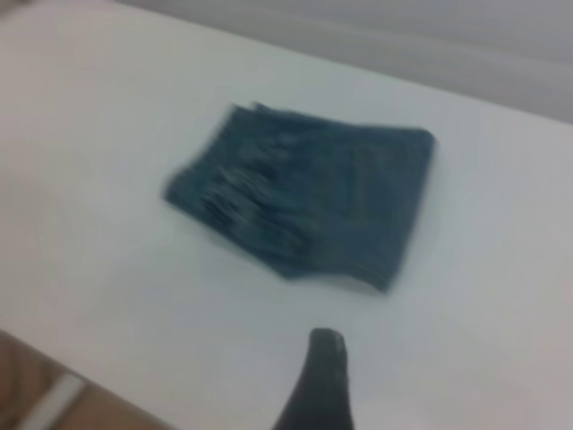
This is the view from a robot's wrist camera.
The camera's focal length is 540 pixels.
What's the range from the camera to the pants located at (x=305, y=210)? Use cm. Around 61.8 cm.
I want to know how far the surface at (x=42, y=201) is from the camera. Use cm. Around 66.1 cm.
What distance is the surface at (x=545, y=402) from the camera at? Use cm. Around 47.6 cm.
